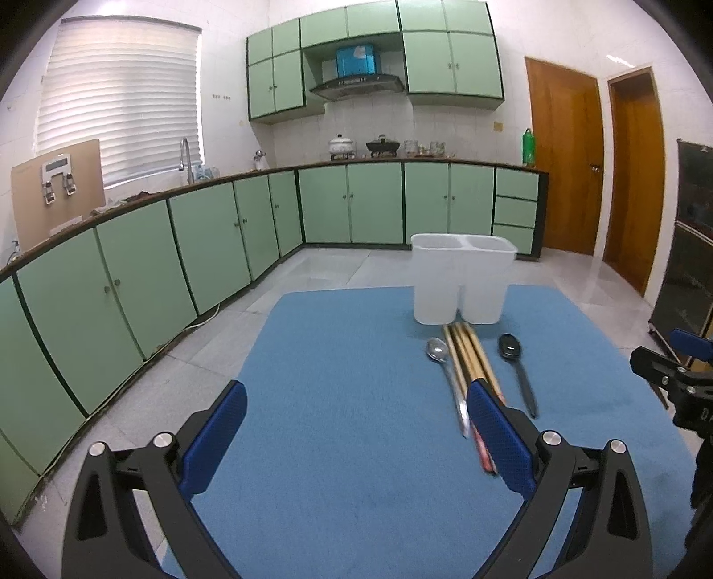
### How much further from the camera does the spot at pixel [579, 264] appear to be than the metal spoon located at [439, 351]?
1.56 m

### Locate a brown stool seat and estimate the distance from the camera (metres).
Not in view

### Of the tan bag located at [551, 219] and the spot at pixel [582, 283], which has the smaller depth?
Not in view

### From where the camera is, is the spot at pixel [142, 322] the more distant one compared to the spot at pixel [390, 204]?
No

